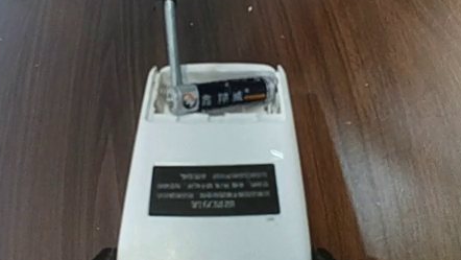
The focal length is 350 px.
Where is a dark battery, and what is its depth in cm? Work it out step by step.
Position in the image: (205, 96)
Edges: (167, 101), (275, 87)
Size in pixels = √((275 - 167)² + (101 - 87)²) = 109 px
Real size ≈ 4.1 cm
Distance = focal length × real size / size in pixels = 350 × 4.1 / 109 = 13.2 cm
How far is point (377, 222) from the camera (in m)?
0.116
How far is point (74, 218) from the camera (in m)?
0.219
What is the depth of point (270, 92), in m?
0.131
